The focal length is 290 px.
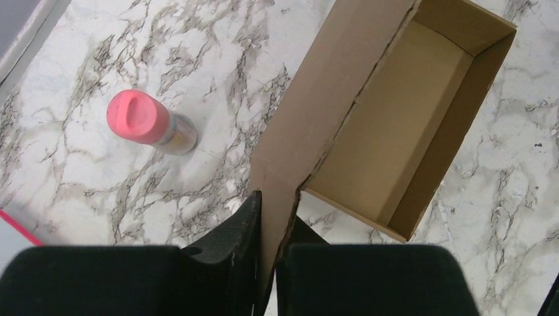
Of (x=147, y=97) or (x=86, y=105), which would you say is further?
(x=86, y=105)

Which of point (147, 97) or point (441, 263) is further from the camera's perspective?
point (147, 97)

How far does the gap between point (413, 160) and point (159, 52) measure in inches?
13.69

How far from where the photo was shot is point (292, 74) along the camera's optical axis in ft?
1.18

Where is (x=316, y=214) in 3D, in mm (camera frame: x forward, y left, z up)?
(348, -41, -65)

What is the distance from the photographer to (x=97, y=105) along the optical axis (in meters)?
0.36

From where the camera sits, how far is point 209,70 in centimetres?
36.1

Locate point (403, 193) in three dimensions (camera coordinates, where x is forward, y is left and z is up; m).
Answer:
(0.350, -0.148, -0.039)

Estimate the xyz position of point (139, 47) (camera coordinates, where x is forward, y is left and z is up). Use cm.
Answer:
(36.3, 18.3, 14.7)

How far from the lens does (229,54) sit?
36.2 cm

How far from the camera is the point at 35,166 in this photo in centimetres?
35.3

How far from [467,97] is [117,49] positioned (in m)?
0.44

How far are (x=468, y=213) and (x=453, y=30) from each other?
0.733ft

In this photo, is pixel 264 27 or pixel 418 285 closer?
pixel 418 285

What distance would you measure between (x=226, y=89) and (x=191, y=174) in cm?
11.5

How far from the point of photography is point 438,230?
1.140ft

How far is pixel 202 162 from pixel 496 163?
1.203ft

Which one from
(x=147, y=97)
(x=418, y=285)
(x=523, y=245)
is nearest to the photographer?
(x=418, y=285)

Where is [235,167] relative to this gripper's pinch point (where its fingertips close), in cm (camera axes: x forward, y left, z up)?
(20.3, 5.0, 1.1)

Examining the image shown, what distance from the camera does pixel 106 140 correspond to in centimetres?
35.5

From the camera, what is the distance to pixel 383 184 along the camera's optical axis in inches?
13.78

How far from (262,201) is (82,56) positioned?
1.238ft

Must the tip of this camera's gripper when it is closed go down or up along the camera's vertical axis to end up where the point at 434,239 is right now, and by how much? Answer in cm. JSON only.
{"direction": "down", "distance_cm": 7.7}

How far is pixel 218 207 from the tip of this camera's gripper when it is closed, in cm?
21.5

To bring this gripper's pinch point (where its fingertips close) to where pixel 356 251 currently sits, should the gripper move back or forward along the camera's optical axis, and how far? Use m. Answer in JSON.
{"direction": "back", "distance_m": 0.115}

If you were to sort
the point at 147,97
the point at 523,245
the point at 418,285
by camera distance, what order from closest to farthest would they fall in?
the point at 418,285
the point at 147,97
the point at 523,245

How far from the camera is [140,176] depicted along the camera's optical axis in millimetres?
352
